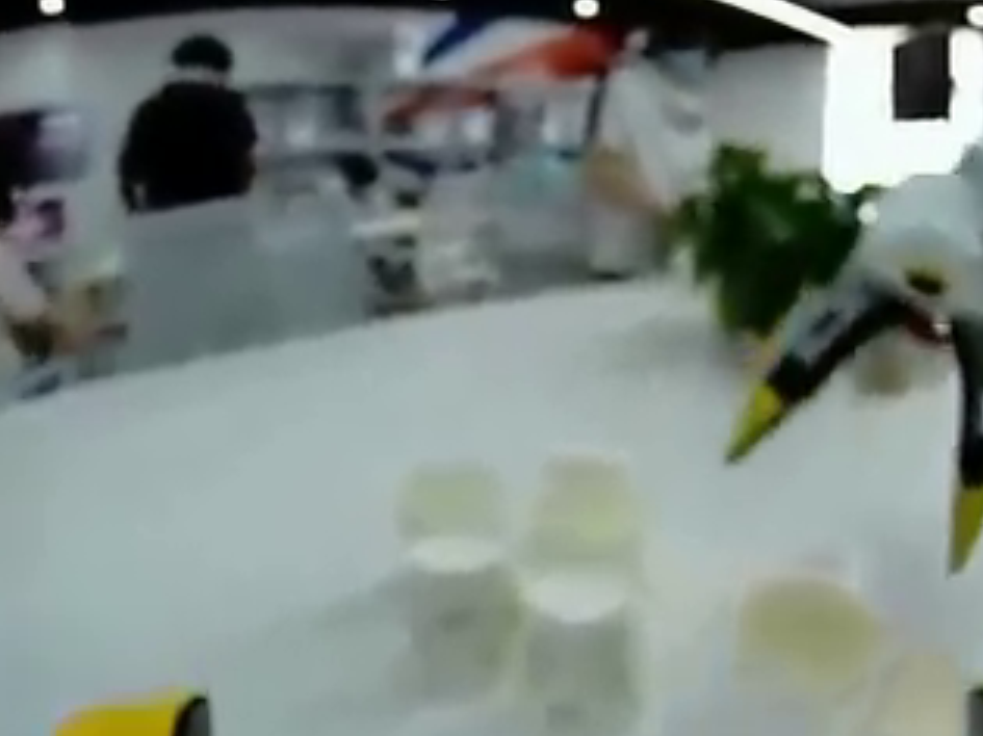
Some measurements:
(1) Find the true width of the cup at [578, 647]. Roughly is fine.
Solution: Looks like 5 cm.
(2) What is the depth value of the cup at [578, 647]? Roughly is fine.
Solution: It's about 29 cm away.
